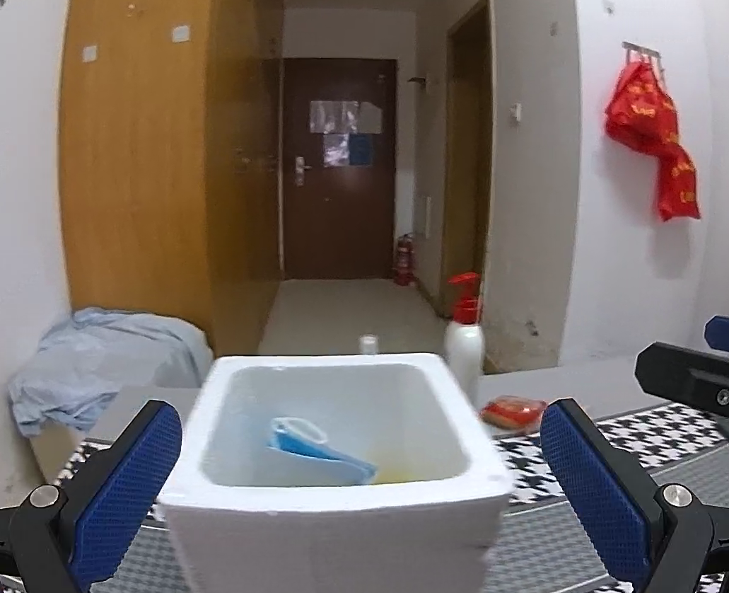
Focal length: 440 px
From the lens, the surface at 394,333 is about 9.3 ft away.
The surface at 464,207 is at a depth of 9.4 ft.
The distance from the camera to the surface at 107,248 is 4.5 ft.
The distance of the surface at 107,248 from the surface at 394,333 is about 6.2 ft.
